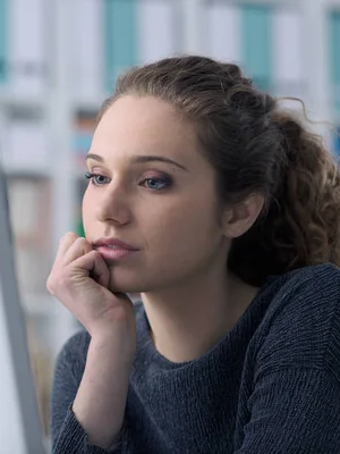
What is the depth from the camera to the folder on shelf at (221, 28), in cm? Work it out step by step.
Opposite edges: (222, 3), (224, 61)
Actual span parallel to the image plane ≈ 20.7 cm
Apparent span = √((224 − 222)² + (61 − 3)²) = 58 px
Focal length ≈ 760 px
Depth = focal length × actual span ÷ apparent span = 760 × 20.7 ÷ 58 = 271.2 cm
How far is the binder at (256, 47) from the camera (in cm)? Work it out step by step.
Opposite edges: (256, 4), (258, 87)
Actual span parallel to the image plane ≈ 29.8 cm
Apparent span = √((258 − 256)² + (87 − 4)²) = 83 px
Depth = focal length × actual span ÷ apparent span = 760 × 29.8 ÷ 83 = 272.9 cm
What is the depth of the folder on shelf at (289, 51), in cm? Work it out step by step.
Opposite edges: (289, 5), (289, 95)
Actual span parallel to the image plane ≈ 32.4 cm
Apparent span = 95 − 5 = 90 px
Depth = focal length × actual span ÷ apparent span = 760 × 32.4 ÷ 90 = 273.6 cm
